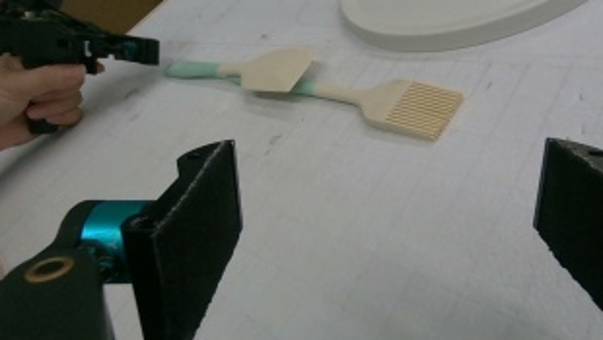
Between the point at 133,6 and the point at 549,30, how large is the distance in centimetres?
205.1

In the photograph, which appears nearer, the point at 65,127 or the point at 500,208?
the point at 500,208

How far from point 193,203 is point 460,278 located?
4.18 inches

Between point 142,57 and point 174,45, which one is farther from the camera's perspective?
point 174,45

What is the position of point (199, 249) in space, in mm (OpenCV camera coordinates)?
(-19, 15, 83)

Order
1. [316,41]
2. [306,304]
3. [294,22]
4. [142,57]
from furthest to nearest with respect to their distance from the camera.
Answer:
[142,57] > [294,22] > [316,41] > [306,304]

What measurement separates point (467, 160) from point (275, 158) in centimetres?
11.3

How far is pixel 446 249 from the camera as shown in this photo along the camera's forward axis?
157 mm

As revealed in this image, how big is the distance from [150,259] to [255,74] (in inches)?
9.51

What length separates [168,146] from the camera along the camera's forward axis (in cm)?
32.4

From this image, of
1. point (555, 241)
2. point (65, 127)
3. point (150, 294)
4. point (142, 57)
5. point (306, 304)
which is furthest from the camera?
point (65, 127)

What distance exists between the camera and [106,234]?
3.04 inches

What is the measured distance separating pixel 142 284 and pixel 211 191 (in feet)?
0.079

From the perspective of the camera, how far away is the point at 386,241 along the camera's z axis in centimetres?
17.3

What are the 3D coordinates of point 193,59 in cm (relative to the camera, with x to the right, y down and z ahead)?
(-10.4, -10.8, 41.7)

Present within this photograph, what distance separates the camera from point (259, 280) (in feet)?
0.642

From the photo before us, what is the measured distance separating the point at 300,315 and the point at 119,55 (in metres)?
0.316

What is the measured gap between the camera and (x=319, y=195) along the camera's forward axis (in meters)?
0.210

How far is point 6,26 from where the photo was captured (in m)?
0.372

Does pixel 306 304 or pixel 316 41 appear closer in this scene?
pixel 306 304

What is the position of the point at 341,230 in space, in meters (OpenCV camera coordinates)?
(0.018, 0.027, 0.189)

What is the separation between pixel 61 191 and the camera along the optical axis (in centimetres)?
36.7

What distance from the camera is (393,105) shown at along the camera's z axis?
21.2cm
